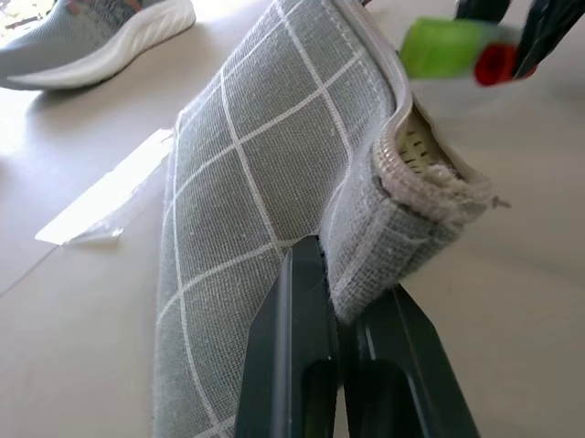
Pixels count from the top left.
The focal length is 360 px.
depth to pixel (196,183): 12.8 cm
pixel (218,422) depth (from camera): 8.8 cm
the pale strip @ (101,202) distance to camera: 21.8 cm
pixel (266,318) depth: 6.3 cm
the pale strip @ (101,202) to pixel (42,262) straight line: 4.7 cm
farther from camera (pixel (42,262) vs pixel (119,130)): pixel (119,130)
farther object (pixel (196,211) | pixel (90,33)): pixel (90,33)
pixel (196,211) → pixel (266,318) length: 6.9 cm
